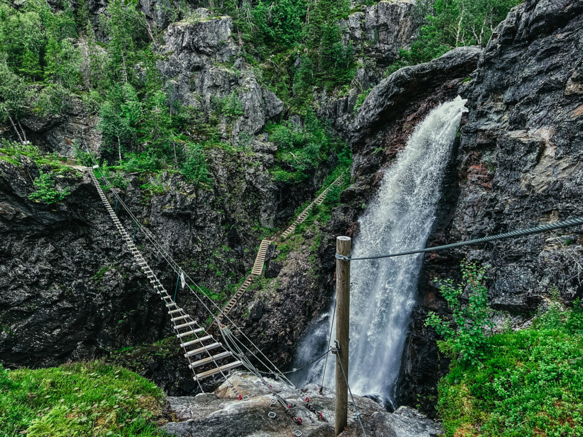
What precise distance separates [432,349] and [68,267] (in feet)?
70.9

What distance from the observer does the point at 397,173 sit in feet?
60.6

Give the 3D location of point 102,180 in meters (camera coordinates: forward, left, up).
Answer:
(18.38, 13.09, 2.66)

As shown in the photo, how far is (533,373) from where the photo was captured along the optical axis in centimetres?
528

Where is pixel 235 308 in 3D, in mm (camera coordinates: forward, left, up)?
(19797, 4133, -6695)

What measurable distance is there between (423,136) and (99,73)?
96.0 ft

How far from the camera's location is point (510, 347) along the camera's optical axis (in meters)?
6.15

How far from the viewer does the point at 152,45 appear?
30609 millimetres

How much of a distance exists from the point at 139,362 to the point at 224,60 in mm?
29418

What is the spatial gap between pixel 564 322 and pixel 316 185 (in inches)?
828

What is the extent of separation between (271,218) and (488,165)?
16.2 meters

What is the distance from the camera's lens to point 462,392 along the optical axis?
6.04 m

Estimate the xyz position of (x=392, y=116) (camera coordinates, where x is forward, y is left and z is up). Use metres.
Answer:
(20.39, -7.78, 7.80)

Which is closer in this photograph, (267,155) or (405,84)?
(405,84)

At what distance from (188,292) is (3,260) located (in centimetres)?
1027

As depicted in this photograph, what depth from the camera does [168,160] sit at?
888 inches

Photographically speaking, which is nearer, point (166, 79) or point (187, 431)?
point (187, 431)

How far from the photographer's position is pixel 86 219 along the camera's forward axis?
696 inches

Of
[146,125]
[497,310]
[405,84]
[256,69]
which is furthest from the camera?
[256,69]

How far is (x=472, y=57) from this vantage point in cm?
1667

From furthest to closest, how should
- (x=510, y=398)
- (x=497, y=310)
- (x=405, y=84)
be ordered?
(x=405, y=84) > (x=497, y=310) > (x=510, y=398)

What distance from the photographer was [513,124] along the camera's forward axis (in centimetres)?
1216

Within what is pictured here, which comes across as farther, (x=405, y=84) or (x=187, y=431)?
(x=405, y=84)
